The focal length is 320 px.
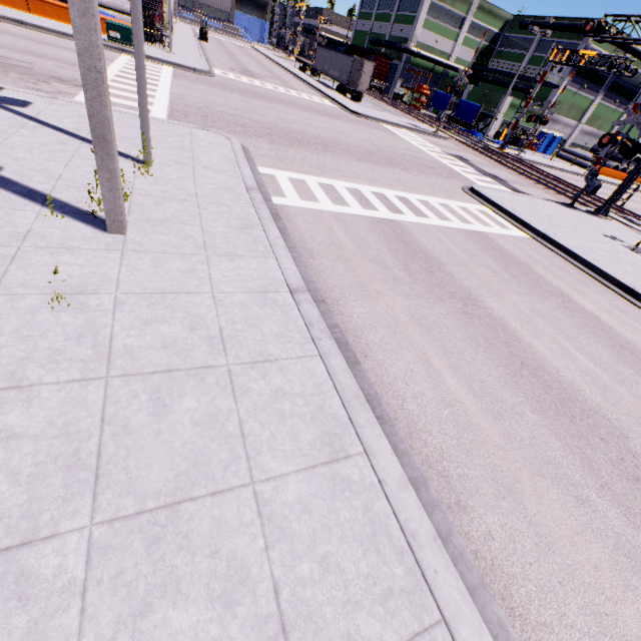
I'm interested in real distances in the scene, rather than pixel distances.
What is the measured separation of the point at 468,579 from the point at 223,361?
3.38m

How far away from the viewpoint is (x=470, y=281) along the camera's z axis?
819 cm

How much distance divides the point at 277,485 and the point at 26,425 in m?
2.32

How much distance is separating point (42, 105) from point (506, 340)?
44.3 ft

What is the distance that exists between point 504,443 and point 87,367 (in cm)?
533

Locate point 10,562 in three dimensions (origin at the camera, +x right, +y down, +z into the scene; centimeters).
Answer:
(-214, 167, 221)

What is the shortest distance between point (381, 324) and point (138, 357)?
3874 millimetres

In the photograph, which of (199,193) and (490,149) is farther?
(490,149)

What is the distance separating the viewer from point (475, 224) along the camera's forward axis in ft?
39.8

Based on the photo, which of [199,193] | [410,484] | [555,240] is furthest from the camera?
[555,240]

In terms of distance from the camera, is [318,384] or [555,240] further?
[555,240]

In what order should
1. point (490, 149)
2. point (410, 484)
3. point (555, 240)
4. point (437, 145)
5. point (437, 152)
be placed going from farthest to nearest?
1. point (490, 149)
2. point (437, 145)
3. point (437, 152)
4. point (555, 240)
5. point (410, 484)

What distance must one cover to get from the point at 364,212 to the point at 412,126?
2547 centimetres

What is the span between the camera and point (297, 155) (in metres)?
13.0

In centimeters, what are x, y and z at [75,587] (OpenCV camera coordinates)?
(-168, 183, 220)

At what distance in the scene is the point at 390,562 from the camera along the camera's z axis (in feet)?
9.20

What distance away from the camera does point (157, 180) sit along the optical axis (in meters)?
7.29

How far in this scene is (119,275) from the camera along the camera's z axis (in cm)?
463

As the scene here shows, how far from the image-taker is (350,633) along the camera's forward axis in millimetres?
2389

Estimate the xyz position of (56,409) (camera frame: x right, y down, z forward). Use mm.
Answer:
(-2502, 840, 3039)

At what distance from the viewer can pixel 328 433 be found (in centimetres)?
359

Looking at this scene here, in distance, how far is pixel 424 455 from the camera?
4012mm

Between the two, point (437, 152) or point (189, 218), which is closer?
point (189, 218)
